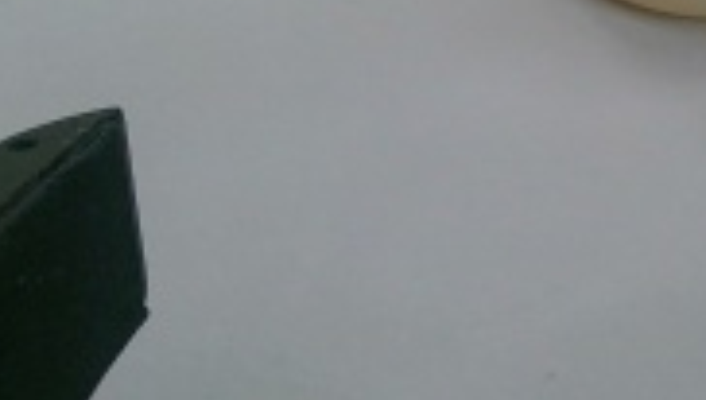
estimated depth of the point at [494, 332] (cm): 20.2
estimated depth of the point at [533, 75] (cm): 28.0
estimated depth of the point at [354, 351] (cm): 20.0
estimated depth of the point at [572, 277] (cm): 21.3
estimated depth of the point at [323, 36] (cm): 30.1
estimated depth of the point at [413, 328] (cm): 20.4
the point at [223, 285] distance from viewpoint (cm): 21.6
